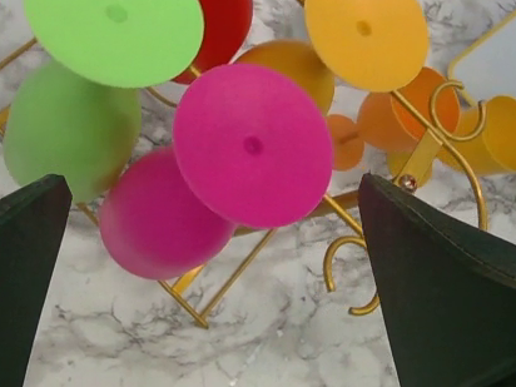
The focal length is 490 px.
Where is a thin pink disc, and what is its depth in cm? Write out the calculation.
Position in the image: (252, 142)
Edges: (252, 64), (252, 227)
Span in pixels = 227 − 64 = 163 px
Actual span ≈ 7.3 cm
Depth = focal length × actual span ÷ span in pixels = 490 × 7.3 ÷ 163 = 21.9 cm
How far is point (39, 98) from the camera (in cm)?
26.5
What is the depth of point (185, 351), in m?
0.506
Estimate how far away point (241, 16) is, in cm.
33.7
